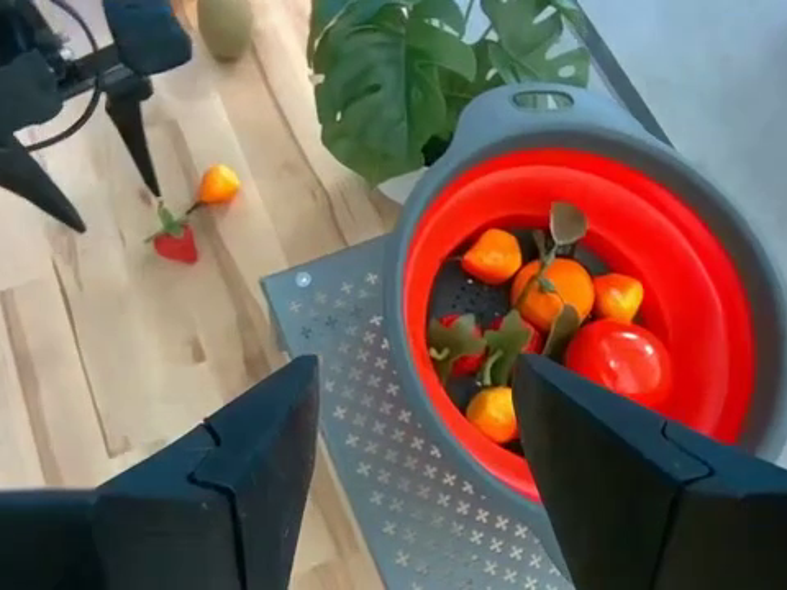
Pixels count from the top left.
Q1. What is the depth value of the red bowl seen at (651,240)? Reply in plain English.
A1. 301mm, roughly.

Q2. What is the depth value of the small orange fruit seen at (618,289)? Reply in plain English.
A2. 303mm, roughly.

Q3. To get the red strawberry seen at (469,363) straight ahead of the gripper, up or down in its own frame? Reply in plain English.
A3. The gripper should go down.

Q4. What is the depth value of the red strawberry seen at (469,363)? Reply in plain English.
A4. 277mm, roughly.

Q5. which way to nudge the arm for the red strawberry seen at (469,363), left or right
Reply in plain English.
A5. Right, judging by the image.

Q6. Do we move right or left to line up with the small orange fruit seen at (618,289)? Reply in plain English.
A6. From what I can see, right.

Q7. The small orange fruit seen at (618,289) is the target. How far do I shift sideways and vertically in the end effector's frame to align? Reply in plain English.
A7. You'd move 126mm right and 49mm down.

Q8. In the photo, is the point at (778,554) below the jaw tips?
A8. Yes.

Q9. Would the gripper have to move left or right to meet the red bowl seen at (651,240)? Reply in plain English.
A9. Easy: right.

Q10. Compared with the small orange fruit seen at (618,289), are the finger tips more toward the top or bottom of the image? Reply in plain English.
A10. The finger tips are closer to the bottom edge than the small orange fruit seen at (618,289).

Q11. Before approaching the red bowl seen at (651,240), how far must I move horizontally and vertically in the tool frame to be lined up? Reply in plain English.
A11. Move the gripper 144mm right and 22mm down.

